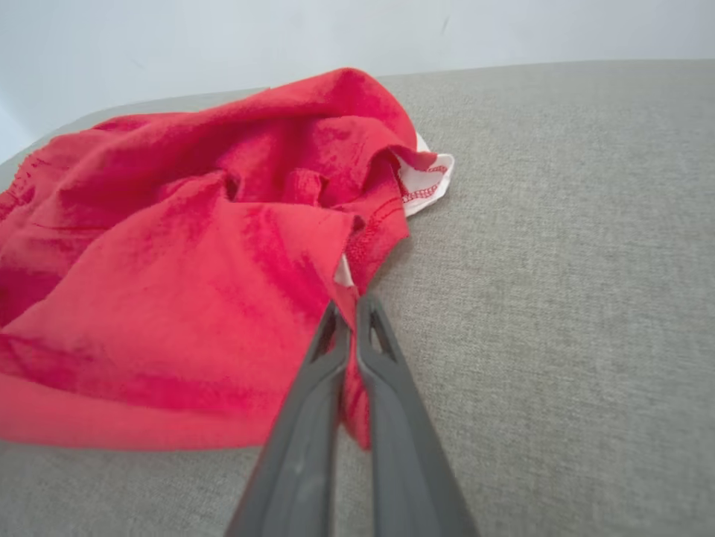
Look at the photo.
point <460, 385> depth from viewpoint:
12.1 centimetres
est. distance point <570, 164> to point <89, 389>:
23.4 centimetres
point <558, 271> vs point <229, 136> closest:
point <558, 271>
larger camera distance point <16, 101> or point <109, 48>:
point <16, 101>
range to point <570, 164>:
18.0 centimetres
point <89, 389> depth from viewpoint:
13.7 centimetres
